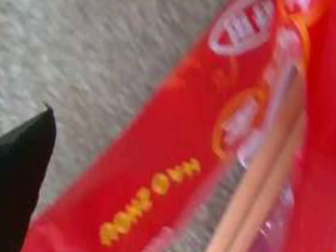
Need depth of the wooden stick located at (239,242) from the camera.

I'd estimate 142 mm.

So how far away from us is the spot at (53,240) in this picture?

I'd estimate 130 mm.

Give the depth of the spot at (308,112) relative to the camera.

Close to 120 mm.

